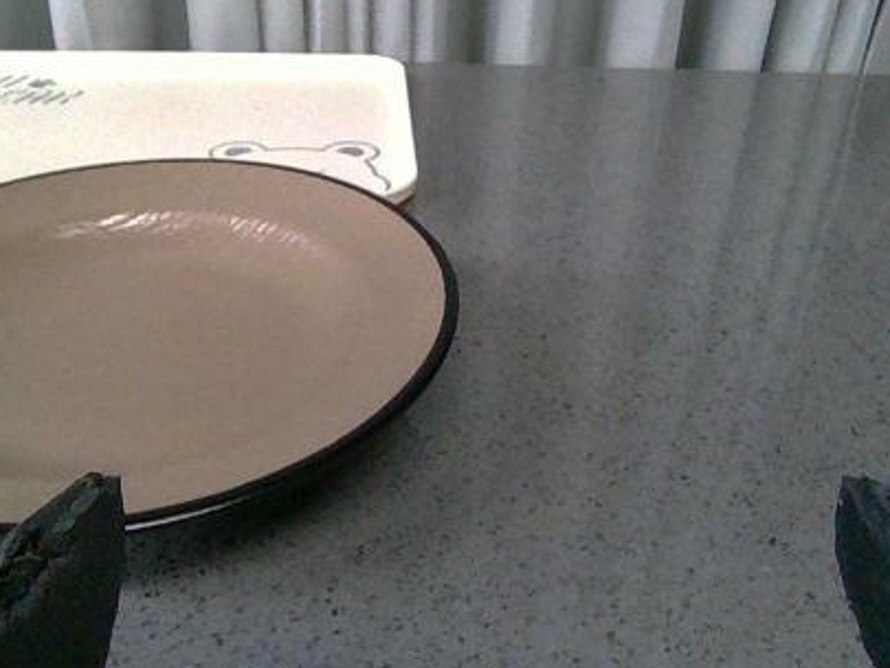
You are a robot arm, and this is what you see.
The forward offset of the plate @ (108, 348) from the gripper's fingertips along the gripper's axis is 19.5 centimeters.
The side offset from the fingertips to the plate @ (108, 348) works out to 11.3 centimeters to the left.
